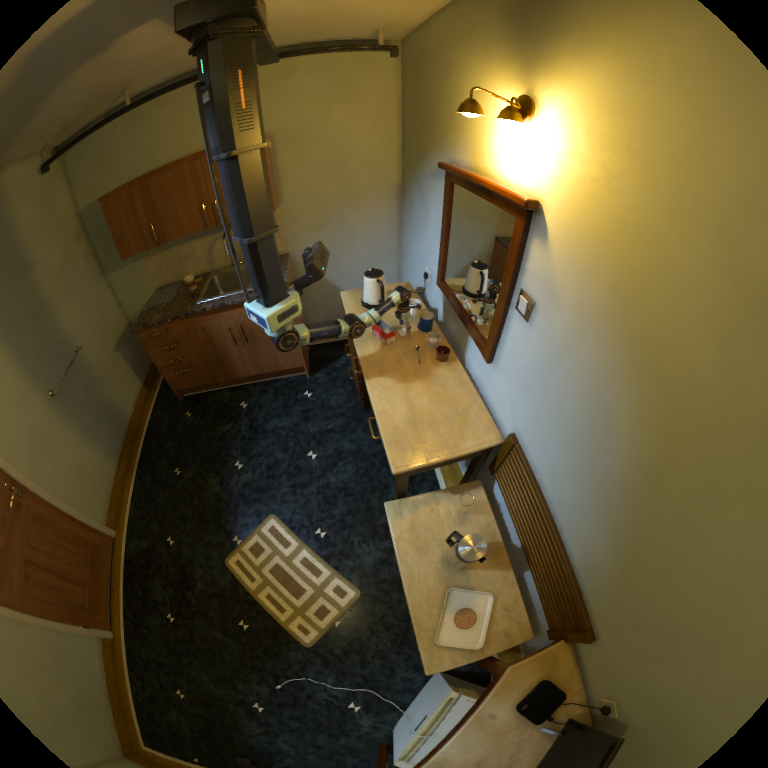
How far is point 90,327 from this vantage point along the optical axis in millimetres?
1602

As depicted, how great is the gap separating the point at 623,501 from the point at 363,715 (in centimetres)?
171.2

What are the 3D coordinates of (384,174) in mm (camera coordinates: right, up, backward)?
(4, 1582, -1875)

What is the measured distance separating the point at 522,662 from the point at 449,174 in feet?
6.694

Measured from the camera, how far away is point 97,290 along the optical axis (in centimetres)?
166.9

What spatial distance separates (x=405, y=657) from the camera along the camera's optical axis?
1158mm

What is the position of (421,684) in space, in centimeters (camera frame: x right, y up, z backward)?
(20.6, -164.7, -103.6)

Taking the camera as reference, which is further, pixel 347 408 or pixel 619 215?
pixel 347 408

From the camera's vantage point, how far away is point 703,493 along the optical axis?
31.6cm

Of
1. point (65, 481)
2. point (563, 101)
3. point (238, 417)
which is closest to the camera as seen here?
point (563, 101)

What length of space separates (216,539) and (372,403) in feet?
4.754

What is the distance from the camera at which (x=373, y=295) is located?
1.762 m

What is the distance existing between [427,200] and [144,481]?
2948 mm

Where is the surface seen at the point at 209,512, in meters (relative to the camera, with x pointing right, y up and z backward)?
(-1.223, -0.900, -1.714)

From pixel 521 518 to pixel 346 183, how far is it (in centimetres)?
237.5

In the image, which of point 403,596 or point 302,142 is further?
point 302,142

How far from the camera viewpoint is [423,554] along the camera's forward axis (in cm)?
114.5

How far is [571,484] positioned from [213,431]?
7.955ft

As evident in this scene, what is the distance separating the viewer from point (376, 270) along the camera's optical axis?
172.5 centimetres

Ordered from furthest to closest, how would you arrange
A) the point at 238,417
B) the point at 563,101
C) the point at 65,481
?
the point at 238,417 > the point at 65,481 > the point at 563,101

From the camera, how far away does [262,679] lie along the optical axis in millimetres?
1010

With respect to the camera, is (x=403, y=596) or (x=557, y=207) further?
(x=403, y=596)

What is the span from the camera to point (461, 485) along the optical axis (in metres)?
1.355
